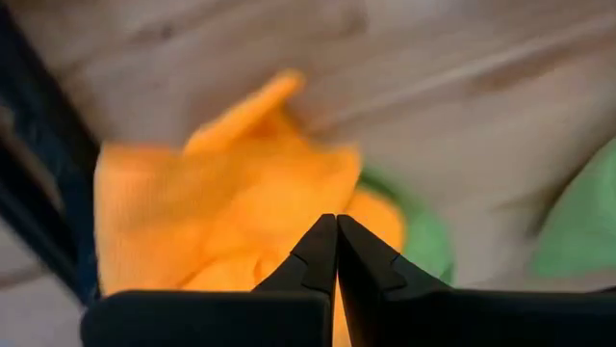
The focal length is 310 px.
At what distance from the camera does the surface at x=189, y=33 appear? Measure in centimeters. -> 17.5 centimeters
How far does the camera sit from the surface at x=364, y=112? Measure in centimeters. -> 20.0 centimeters
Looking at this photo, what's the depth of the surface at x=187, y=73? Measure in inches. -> 7.3 inches
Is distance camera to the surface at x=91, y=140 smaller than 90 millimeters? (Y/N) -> N
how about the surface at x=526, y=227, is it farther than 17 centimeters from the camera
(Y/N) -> Y
